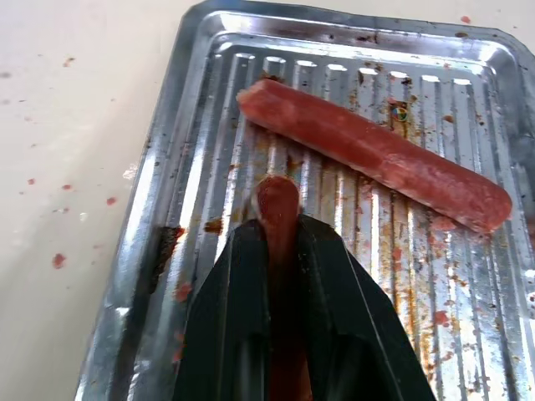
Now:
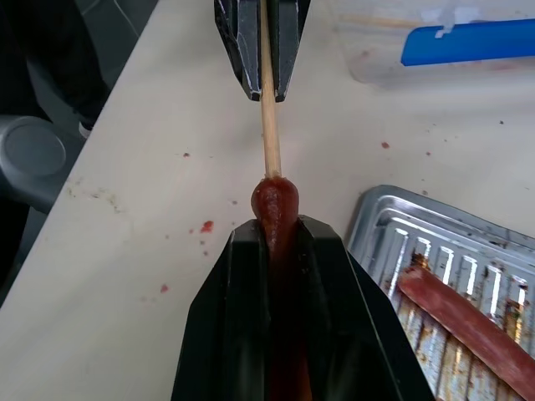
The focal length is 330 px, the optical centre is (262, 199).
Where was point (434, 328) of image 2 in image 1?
[305, 158]
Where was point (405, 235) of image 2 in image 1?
[250, 58]
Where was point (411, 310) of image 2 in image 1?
[271, 144]
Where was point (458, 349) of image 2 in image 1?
[338, 174]
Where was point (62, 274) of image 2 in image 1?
out of view
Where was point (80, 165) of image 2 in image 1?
out of view
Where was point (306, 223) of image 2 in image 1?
on the gripper
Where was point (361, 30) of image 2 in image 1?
out of view
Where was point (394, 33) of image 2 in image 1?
out of view
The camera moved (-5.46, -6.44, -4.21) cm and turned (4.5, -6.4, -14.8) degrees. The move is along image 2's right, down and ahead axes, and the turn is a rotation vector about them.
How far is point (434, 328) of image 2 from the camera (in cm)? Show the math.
Match in image 1: (305, 158)
Lens distortion: small
With the camera's turn undone = (305, 158) rotated by (-4.5, 6.4, 14.8) degrees = (348, 201)
Disparity in y = 201 - 328 = -127 px
Pixels from centre = 201 - 199 = 2 px
Depth = (focal length * move down - pixels from centre * move ahead) / disparity = (330 * (-6.44) - 2 * (-4.21)) / (-127) = (-2125.2 - (-8.42)) / (-127) = -2116.78 / (-127) = 16.7 cm
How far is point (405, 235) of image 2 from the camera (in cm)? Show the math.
Match in image 1: (250, 58)
Lens distortion: small
With the camera's turn undone = (250, 58) rotated by (-4.5, 6.4, 14.8) degrees = (319, 93)
Disparity in y = 93 - 235 = -142 px
Pixels from centre = 93 - 199 = -106 px
Depth = (focal length * move down - pixels from centre * move ahead) / disparity = (330 * (-6.44) - (-106) * (-4.21)) / (-142) = (-2125.2 - 446.26) / (-142) = -2571.46 / (-142) = 18.1 cm
